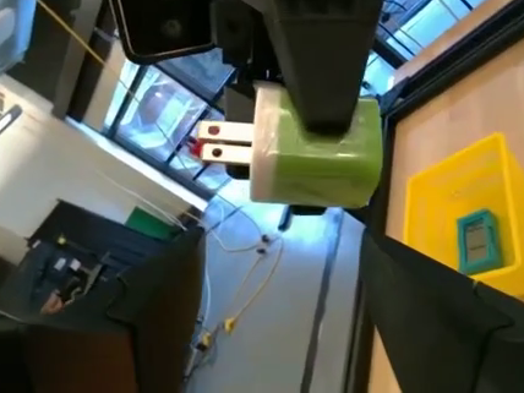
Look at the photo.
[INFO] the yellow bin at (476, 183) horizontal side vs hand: Right
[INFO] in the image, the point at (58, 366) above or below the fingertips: Below
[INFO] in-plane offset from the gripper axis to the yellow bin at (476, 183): Right: 23.6 cm, then down: 9.4 cm
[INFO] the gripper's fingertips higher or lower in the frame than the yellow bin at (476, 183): Lower
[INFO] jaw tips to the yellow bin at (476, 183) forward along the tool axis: 29.6 cm
